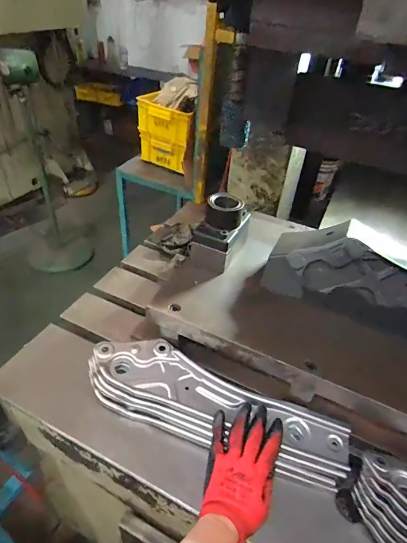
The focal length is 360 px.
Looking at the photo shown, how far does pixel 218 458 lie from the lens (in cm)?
51.6

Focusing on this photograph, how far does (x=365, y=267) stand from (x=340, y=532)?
0.405 m

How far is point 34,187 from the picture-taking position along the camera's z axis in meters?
2.446

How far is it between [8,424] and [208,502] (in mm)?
415

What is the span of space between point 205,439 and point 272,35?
883 millimetres

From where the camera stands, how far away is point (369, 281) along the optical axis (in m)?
0.595

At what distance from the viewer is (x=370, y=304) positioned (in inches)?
24.32

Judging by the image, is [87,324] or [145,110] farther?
[145,110]

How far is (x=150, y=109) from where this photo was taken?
149.7 centimetres

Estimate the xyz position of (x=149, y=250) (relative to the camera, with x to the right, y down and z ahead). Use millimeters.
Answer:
(-149, -58, 981)

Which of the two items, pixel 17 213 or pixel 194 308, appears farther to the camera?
pixel 17 213

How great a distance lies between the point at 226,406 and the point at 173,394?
0.090m

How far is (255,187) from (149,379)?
2.236 feet

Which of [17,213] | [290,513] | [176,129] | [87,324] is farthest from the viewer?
[17,213]

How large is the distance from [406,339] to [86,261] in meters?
2.102

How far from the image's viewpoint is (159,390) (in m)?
0.590

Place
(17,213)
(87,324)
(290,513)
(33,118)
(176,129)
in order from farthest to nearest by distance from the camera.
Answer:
(17,213) → (33,118) → (176,129) → (87,324) → (290,513)

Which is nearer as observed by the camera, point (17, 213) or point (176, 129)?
point (176, 129)

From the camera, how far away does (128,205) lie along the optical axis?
169.1cm

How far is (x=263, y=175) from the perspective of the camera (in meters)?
1.014

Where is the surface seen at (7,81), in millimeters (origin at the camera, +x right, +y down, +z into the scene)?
(-999, -967, 1822)

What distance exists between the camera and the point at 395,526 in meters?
0.468

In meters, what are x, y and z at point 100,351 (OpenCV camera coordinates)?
(-0.181, 0.142, 0.631)
